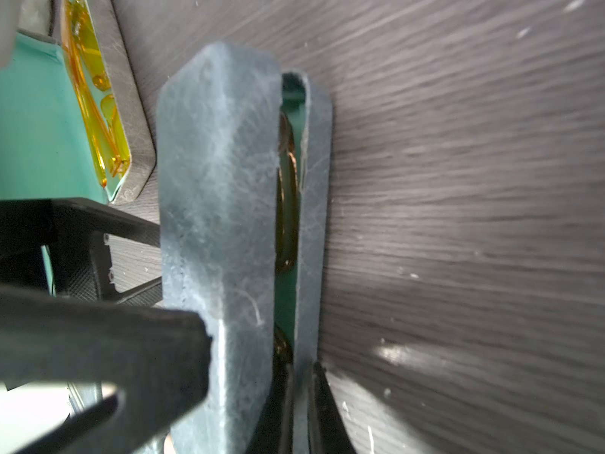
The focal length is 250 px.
Not the pixel distance, the real one: how far is the surface at (357, 277) from the surface at (84, 130)?
251 millimeters

Depth to the surface at (516, 370), please.
64 millimeters

depth from camera for the surface at (569, 308)
56 millimeters

How much distance lies between the surface at (464, 142) and the surface at (247, 394), point to point?
90 millimeters

